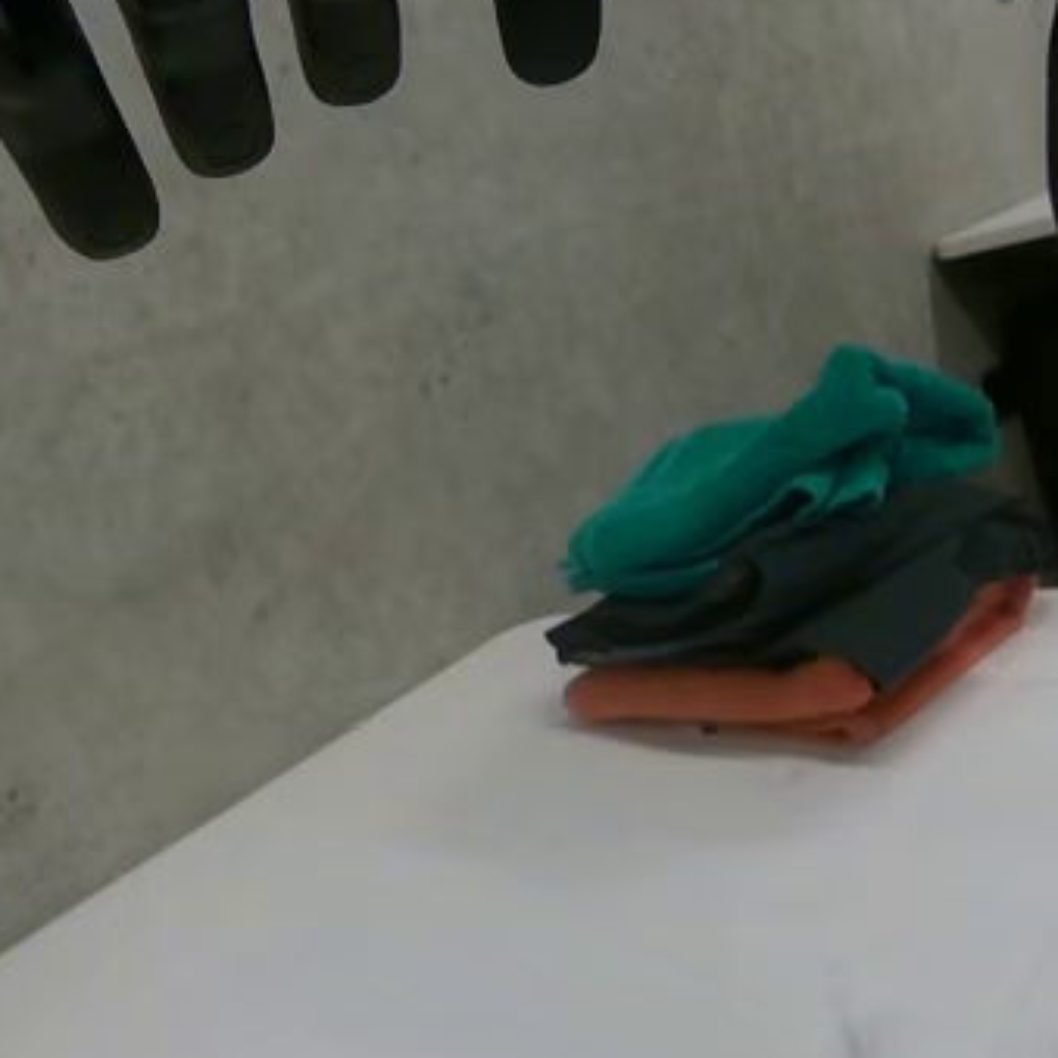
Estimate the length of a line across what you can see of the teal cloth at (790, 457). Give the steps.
Physical size ≈ 23.7 cm
Opposite edges: (568, 549), (963, 386)
Size in the image = √((963 - 568)² + (549 - 386)²) = 427 px
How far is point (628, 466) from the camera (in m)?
1.170
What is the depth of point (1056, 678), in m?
0.626
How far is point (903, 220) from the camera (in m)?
1.679
